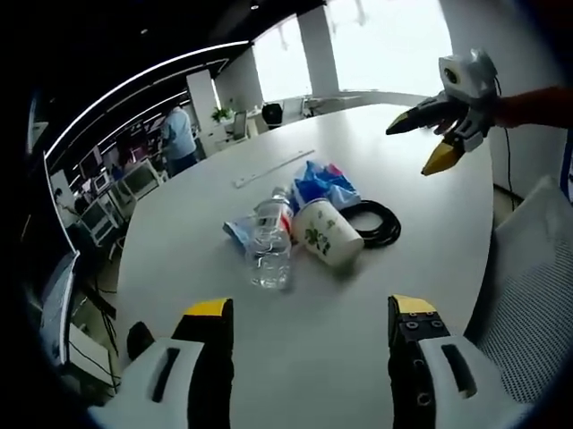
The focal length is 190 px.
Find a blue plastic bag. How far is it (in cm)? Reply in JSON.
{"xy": [322, 183], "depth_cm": 31.0}
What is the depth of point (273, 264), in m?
0.25
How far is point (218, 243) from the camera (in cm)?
33.4
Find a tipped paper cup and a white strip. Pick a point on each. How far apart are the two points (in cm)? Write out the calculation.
Tipped paper cup: at (327, 234), depth ≈ 22.5 cm
White strip: at (273, 168), depth ≈ 56.3 cm
Gap in the image plane ≈ 21.4 cm
Depth gap = 56.3 - 22.5 = 33.8 cm
Distance = sqrt(gap in the image plane^2 + depth gap^2) = sqrt(21.4^2 + 33.8^2) = 40.0 cm
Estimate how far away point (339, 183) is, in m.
0.35
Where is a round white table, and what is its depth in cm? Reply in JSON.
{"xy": [179, 268], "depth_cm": 29.7}
